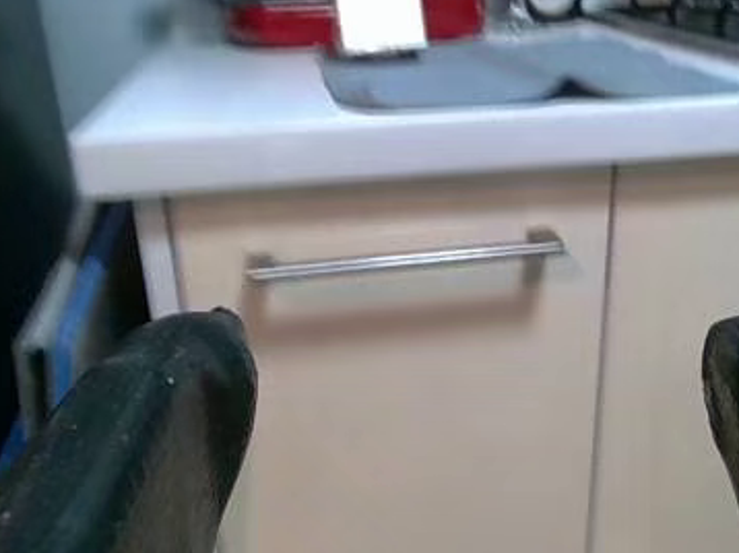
[INFO] pixel (382,58) / the cream cabinet at (407,444) distance: 32.3 cm.
[INFO] nearer the camera, pixel (184,428) or the cream cabinet at (407,444): Pixel (184,428).
[INFO] distance camera to pixel (676,265): 59.4 cm.
[INFO] pixel (217,430) depth estimate: 9.0 cm.
[INFO] estimated depth of pixel (108,258): 54.8 cm.
[INFO] camera depth of pixel (415,335): 58.8 cm.
[INFO] nearest to cam (pixel (347,219)|pixel (382,58)): Pixel (347,219).
[INFO] pixel (676,265) distance from pixel (217,430): 55.7 cm.
